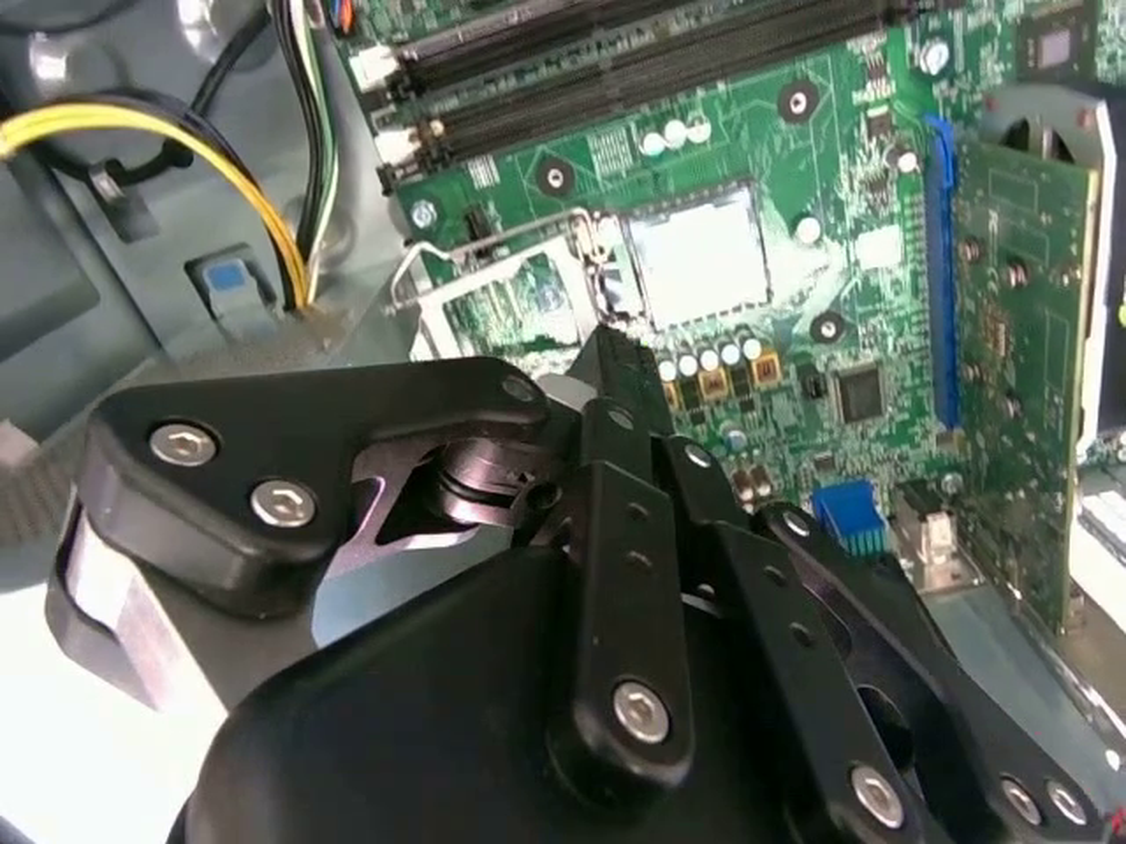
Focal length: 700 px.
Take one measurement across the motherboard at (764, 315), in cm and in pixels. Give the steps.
Physical size ≈ 17.3 cm
Endpoints: (423, 315), (1091, 315)
Size in the image = 1091 − 423 = 668 px
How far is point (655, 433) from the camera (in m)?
0.13
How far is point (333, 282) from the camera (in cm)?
23.8
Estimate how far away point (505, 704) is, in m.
0.07
